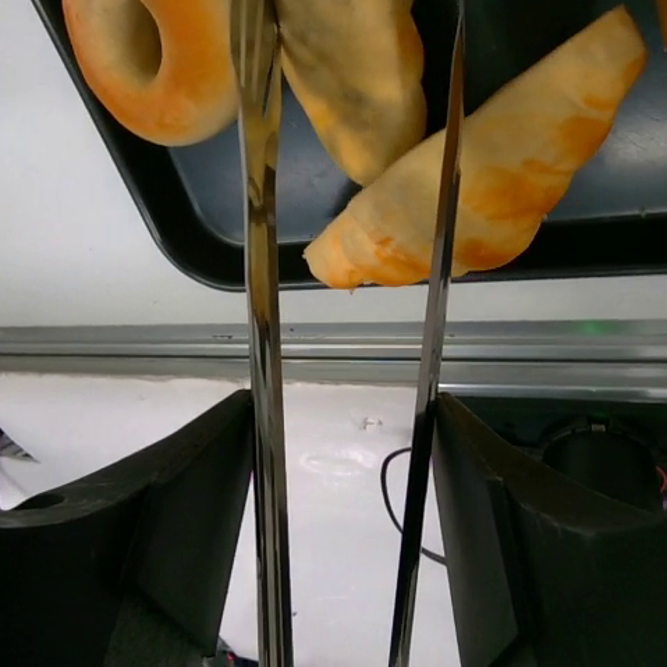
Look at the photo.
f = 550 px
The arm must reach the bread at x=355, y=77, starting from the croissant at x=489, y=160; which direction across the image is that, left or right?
Left
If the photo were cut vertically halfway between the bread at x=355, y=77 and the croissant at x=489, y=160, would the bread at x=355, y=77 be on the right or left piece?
Left
